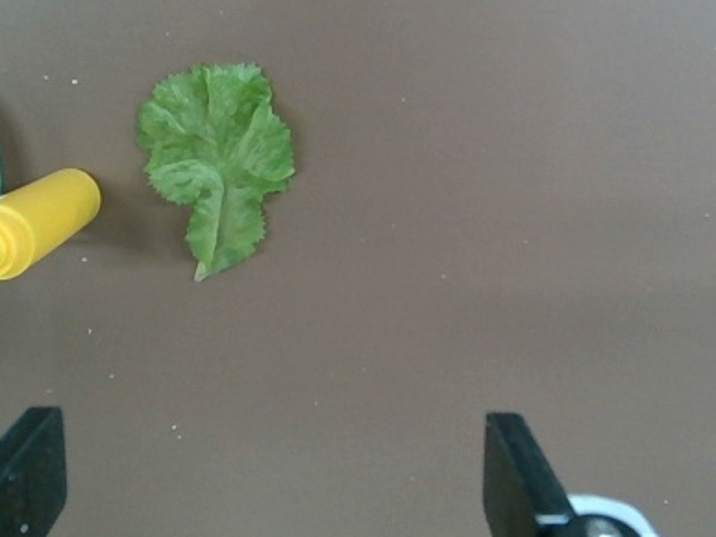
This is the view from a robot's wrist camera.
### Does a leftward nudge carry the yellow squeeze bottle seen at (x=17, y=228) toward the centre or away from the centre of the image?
Away from the centre

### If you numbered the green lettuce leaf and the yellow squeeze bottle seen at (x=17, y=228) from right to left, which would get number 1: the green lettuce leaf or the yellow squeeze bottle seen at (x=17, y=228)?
The green lettuce leaf

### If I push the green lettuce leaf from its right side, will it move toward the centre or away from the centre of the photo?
Away from the centre

